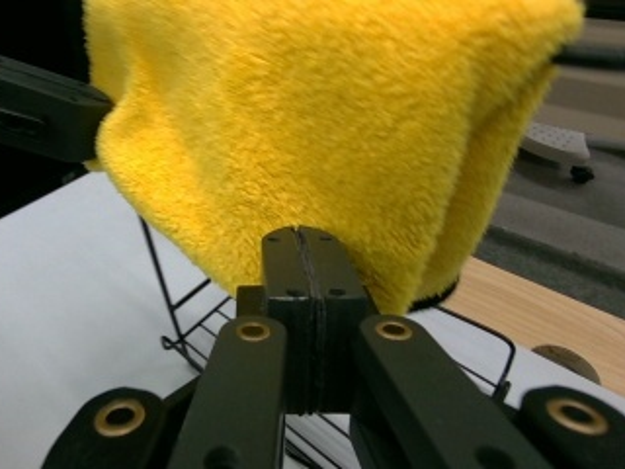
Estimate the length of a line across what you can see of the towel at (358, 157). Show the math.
True size: about 12.8 cm
Endpoints: (96, 157), (512, 157)
Size in the image = 512 - 96 = 416 px
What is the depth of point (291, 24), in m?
0.106
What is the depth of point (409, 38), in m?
0.094
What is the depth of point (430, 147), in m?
0.099
